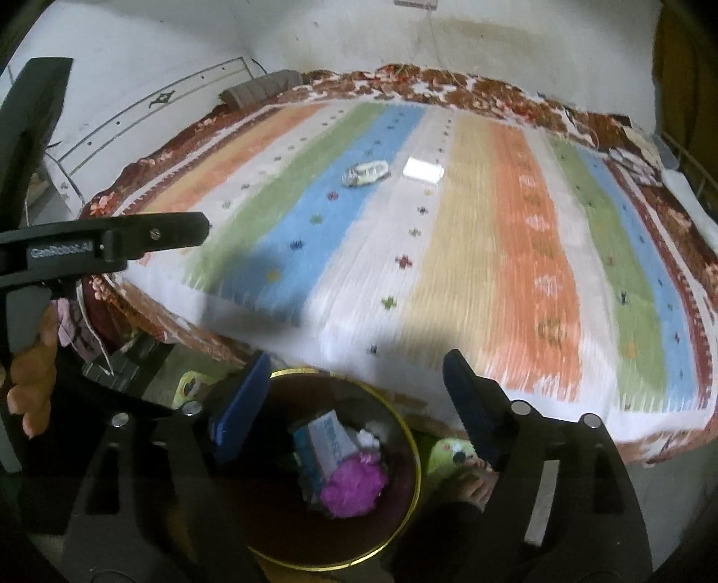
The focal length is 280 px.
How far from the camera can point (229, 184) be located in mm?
501

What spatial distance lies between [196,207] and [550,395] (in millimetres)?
625

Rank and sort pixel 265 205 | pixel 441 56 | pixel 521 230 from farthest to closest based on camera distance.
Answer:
1. pixel 441 56
2. pixel 265 205
3. pixel 521 230

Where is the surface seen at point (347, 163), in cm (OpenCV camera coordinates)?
(-1.7, -23.3, 50.2)

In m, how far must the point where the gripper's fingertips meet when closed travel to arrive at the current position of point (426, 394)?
0.17

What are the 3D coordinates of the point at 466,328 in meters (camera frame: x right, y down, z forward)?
(0.112, 0.046, 0.262)

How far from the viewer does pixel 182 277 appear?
357mm

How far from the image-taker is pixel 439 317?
0.892ft

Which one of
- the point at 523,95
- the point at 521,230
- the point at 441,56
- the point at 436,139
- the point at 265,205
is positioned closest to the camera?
the point at 521,230

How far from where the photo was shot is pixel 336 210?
40.4 cm

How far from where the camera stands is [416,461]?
231mm

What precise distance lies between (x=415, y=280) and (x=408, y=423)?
0.18 metres

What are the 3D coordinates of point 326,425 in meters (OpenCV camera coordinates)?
(-0.046, 0.216, 0.378)

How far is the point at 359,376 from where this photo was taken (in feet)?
0.92

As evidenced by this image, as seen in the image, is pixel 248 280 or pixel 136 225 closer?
pixel 136 225

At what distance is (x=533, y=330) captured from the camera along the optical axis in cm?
25.3

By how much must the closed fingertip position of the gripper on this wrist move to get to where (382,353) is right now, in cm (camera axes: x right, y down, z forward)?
(2.5, 3.2, 13.8)

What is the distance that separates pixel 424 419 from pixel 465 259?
19.8 cm

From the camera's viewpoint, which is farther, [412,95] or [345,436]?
[412,95]

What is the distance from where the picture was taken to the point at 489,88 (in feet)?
2.62

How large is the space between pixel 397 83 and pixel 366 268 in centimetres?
102.4

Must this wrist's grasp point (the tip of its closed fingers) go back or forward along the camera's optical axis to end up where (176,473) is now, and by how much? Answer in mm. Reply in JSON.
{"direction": "back", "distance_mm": 83}

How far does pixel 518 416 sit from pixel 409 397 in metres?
0.21

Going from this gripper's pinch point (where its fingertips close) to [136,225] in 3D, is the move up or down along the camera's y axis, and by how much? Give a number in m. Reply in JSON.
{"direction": "up", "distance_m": 0.061}

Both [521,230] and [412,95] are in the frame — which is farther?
[412,95]

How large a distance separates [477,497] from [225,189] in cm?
74.1

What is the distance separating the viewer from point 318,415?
0.40 meters
